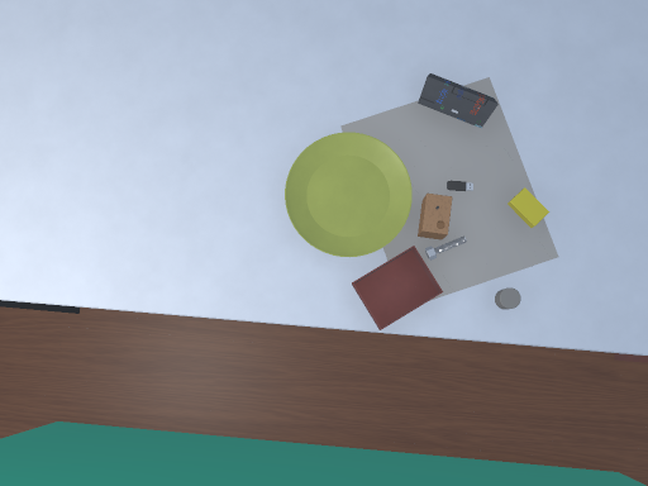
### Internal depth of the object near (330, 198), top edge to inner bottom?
15 mm.

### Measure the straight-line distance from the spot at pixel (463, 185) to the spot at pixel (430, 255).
131 mm.

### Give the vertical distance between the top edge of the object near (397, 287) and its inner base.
33 mm.

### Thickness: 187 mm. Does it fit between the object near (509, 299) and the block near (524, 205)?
No.

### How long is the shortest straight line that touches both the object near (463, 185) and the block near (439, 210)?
23 mm.

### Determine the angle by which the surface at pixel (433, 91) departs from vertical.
0 degrees.

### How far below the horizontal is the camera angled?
82 degrees.

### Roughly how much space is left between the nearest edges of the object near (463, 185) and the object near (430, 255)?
76 mm.

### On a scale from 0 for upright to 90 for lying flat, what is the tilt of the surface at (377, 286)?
90 degrees.

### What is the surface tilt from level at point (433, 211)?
2 degrees.

